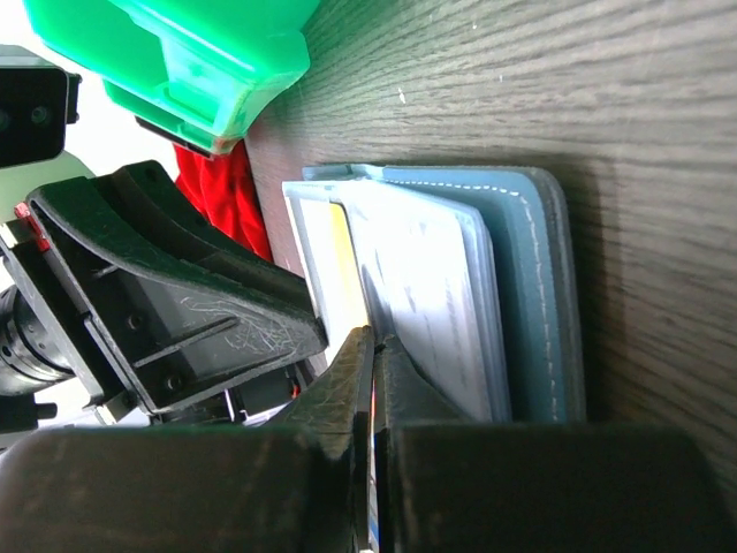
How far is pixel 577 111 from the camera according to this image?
0.198ft

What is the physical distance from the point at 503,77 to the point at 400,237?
44 mm

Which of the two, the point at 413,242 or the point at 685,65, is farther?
the point at 413,242

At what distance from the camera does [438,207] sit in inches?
3.42

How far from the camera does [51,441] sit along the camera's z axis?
34 millimetres

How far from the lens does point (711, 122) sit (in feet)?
0.15

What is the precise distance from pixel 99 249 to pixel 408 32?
139mm

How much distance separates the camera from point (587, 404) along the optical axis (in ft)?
0.24

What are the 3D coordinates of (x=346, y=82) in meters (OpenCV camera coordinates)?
(-0.006, -0.055, 0.141)

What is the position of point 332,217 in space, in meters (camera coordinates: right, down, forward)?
(-0.011, -0.018, 0.149)

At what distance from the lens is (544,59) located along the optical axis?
0.208 ft

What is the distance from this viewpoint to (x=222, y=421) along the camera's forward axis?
481 mm

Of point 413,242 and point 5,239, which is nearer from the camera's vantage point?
point 413,242

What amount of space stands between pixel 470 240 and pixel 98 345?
0.18m

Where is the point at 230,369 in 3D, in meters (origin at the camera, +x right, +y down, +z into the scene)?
(-0.055, 0.037, 0.201)

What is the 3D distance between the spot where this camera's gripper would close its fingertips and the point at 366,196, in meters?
0.05

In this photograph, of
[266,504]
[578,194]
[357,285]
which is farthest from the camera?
[357,285]

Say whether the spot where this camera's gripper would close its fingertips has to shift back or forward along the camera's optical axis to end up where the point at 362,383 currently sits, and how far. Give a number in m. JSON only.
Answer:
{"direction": "back", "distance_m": 0.049}

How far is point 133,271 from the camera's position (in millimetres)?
182

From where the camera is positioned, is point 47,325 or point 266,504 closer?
point 266,504

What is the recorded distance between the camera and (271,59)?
0.08m

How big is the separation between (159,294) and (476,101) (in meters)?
0.15

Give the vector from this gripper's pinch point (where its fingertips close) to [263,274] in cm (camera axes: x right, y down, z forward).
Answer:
(-4.6, -2.1, 6.0)

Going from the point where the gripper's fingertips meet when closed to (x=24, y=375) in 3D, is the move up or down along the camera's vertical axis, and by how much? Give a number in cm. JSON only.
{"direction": "down", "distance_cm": 2.8}

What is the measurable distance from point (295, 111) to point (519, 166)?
16.3 cm

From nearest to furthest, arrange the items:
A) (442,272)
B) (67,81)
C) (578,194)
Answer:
(578,194), (442,272), (67,81)
